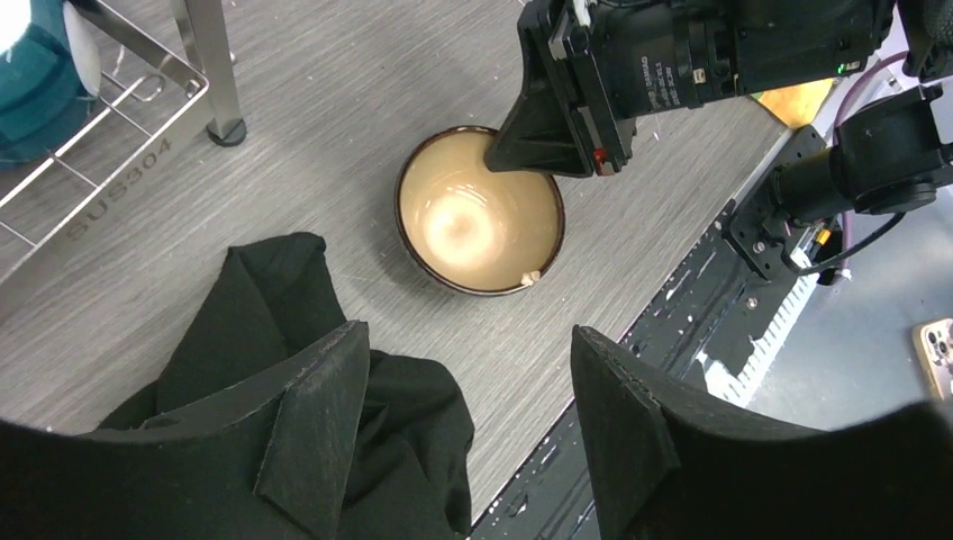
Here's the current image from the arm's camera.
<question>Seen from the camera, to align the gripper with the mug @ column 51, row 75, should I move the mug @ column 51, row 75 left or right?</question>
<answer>Right.</answer>
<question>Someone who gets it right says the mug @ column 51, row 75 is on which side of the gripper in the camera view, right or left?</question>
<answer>Left.</answer>
